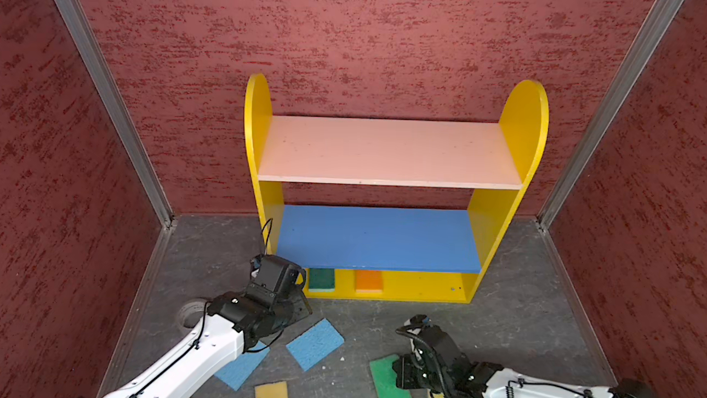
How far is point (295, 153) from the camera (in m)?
0.786
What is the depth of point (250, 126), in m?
0.677
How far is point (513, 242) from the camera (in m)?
1.190
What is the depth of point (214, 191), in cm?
120.4
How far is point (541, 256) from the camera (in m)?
1.153
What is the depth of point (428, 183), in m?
0.737
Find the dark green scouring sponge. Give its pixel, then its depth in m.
(321, 280), 1.056 m
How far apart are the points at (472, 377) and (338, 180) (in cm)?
41.5
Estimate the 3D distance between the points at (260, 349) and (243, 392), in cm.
25.7
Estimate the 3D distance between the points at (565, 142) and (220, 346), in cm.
103.5
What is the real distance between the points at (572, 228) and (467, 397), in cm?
75.9
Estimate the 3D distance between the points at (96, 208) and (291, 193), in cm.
50.8
